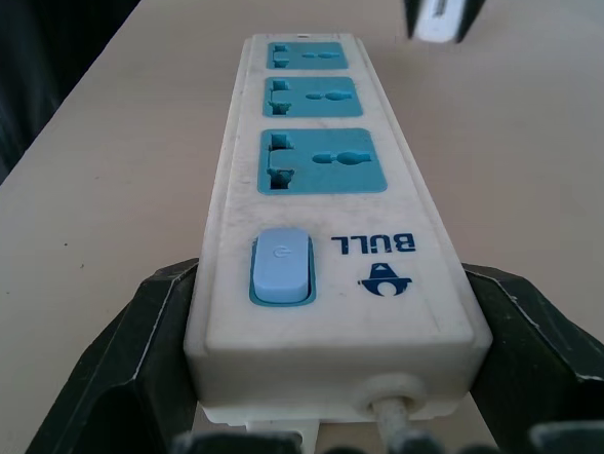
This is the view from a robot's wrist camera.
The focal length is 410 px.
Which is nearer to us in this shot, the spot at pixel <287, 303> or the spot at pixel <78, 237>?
the spot at pixel <287, 303>
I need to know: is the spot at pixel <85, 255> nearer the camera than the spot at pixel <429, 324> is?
no
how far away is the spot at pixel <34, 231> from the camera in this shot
approx. 14.2 centimeters
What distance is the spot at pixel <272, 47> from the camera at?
approx. 17.6 centimeters
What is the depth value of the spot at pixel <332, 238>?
approx. 8.7 centimeters
